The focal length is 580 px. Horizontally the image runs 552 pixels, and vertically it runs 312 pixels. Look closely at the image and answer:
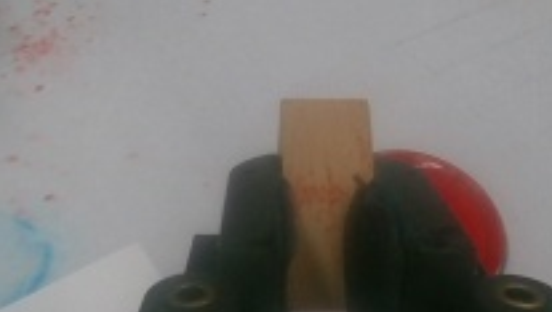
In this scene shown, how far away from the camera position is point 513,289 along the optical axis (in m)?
0.073

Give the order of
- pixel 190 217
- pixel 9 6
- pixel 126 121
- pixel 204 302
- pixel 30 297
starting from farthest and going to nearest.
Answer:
1. pixel 9 6
2. pixel 126 121
3. pixel 190 217
4. pixel 30 297
5. pixel 204 302

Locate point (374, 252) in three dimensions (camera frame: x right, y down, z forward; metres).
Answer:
(0.015, 0.015, 0.090)

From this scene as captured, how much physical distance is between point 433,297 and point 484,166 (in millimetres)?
216

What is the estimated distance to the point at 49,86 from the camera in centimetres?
29.0

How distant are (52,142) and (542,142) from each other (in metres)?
0.239

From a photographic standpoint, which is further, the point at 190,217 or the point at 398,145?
the point at 398,145

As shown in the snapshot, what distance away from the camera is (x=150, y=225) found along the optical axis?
243mm

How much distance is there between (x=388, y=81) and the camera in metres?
0.312

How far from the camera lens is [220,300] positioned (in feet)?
0.234

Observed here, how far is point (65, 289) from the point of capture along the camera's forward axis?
22.1cm

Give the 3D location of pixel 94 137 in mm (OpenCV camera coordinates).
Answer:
(-85, -8, 271)

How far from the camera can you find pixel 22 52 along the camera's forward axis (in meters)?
0.304

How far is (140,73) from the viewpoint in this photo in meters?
0.301

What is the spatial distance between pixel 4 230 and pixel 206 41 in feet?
0.480

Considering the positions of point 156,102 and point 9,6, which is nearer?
point 156,102

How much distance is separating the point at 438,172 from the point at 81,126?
0.166 metres

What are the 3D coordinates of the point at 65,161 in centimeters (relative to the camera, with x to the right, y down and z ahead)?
(-9.5, 0.3, 26.1)

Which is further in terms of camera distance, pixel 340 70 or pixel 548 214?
pixel 340 70

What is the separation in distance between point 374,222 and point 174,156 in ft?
0.615

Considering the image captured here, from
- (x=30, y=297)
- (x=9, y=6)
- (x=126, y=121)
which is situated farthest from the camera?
(x=9, y=6)

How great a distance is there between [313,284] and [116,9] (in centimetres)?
27.6

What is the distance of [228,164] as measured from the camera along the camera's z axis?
26.7cm
